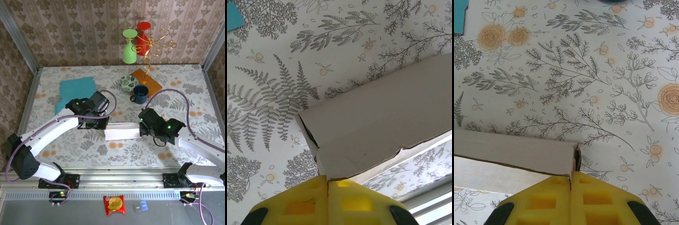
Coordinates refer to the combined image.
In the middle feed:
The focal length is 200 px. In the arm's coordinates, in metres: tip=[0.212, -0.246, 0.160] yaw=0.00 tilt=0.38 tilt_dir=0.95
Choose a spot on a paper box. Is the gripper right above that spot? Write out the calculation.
Paper box: at (397, 113)
Where the gripper would land: (299, 125)
Offset right in the image ≈ 0.055 m
Offset up in the image ≈ 0.028 m
Image right, in the arm's axes = (cos(yaw), sin(yaw)) = (cos(0.00), sin(0.00)) = (1.000, 0.000)
Image up, in the arm's axes = (-sin(yaw), cos(yaw)) = (0.000, 1.000)
Move = offset right × image right + offset up × image up = 0.055 × (1.000, 0.000) + 0.028 × (0.000, 1.000) = (0.055, 0.028) m
New position = tip + move = (0.212, -0.246) + (0.055, 0.028) = (0.267, -0.218) m
Length of the move = √(0.055² + 0.028²) = 0.062 m
Lined up (within 0.02 m)? 0.062 ≥ 0.02, so no
